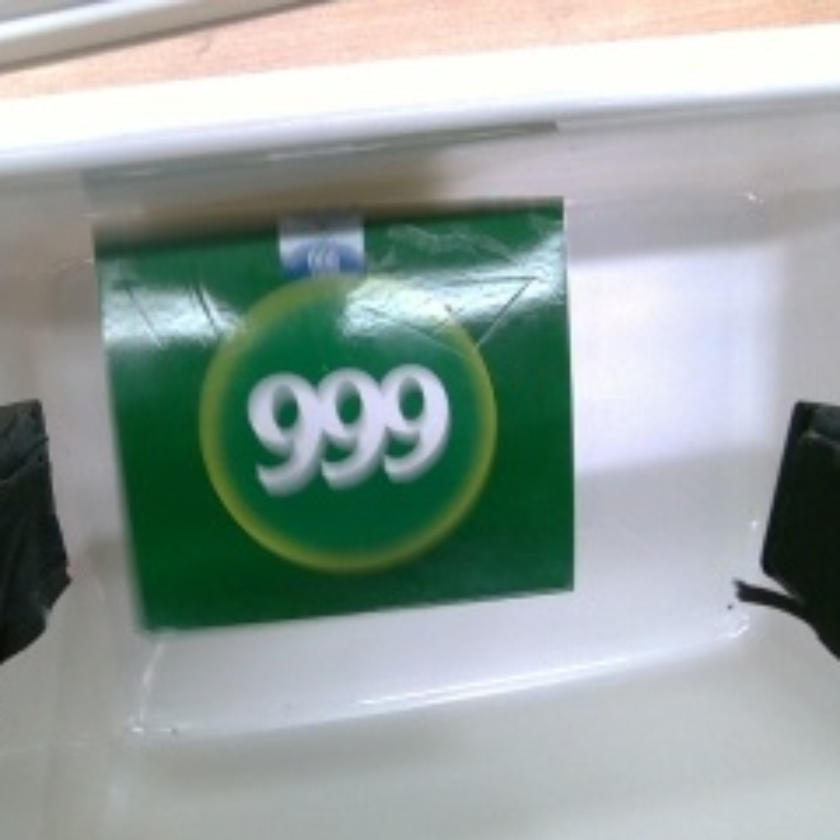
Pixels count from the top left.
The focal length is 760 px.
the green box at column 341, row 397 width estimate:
80 millimetres
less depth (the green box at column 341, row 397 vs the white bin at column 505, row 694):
the green box
